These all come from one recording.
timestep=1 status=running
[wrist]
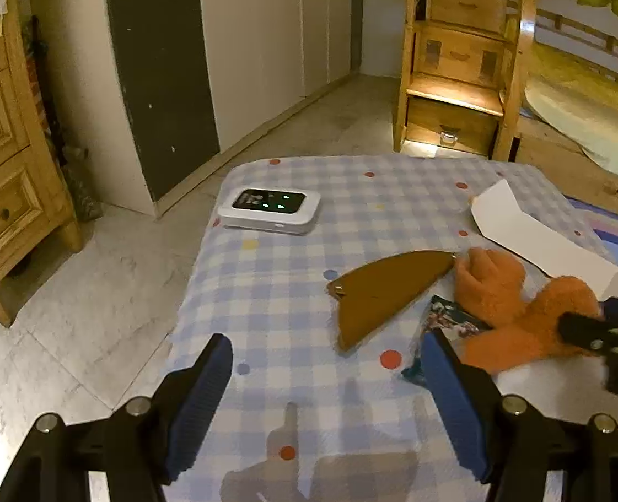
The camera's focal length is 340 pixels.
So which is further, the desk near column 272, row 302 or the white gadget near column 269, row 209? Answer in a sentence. Of the desk near column 272, row 302 and the white gadget near column 269, row 209, the one sitting further away is the white gadget.
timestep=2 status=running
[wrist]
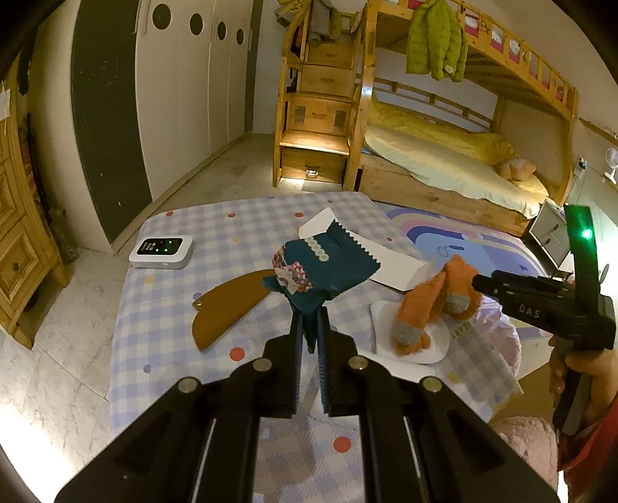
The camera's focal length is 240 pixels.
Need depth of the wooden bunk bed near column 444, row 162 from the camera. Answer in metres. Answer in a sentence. From the lens, the wooden bunk bed near column 444, row 162 is about 1.182 m away.
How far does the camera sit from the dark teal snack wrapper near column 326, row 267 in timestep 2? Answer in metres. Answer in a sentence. The depth at the dark teal snack wrapper near column 326, row 267 in timestep 2 is 0.117 m.
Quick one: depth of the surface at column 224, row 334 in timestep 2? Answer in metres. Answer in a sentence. The surface at column 224, row 334 in timestep 2 appears at a camera distance of 0.227 m.
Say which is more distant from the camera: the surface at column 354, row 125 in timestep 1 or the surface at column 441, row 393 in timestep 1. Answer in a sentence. Given the surface at column 354, row 125 in timestep 1 and the surface at column 441, row 393 in timestep 1, the farther one from the lens is the surface at column 354, row 125 in timestep 1.
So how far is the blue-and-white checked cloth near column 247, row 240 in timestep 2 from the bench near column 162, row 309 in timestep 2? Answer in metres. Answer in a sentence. The direct distance between the blue-and-white checked cloth near column 247, row 240 in timestep 2 and the bench near column 162, row 309 in timestep 2 works out to 0.159 m.
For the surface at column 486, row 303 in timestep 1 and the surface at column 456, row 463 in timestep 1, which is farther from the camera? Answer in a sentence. Of the surface at column 486, row 303 in timestep 1 and the surface at column 456, row 463 in timestep 1, the one with the larger depth is the surface at column 486, row 303 in timestep 1.
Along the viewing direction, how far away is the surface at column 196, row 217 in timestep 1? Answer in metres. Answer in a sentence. The surface at column 196, row 217 in timestep 1 is at a depth of 1.089 m.
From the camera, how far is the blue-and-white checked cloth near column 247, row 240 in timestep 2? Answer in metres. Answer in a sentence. The blue-and-white checked cloth near column 247, row 240 in timestep 2 lies at roughly 0.343 m from the camera.
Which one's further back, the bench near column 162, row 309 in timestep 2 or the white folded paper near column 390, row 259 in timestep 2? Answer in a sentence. When the bench near column 162, row 309 in timestep 2 and the white folded paper near column 390, row 259 in timestep 2 are compared by camera distance, the farther is the white folded paper.
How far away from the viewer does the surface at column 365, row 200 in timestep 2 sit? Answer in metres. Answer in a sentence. Relative to the camera, the surface at column 365, row 200 in timestep 2 sits at a depth of 0.476 m.
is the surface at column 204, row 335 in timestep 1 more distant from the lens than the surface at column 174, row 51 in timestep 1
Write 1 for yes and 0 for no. 0
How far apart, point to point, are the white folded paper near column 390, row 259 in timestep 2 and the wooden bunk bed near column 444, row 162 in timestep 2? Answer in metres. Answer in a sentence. The distance separating the white folded paper near column 390, row 259 in timestep 2 and the wooden bunk bed near column 444, row 162 in timestep 2 is roughly 1.250 m.
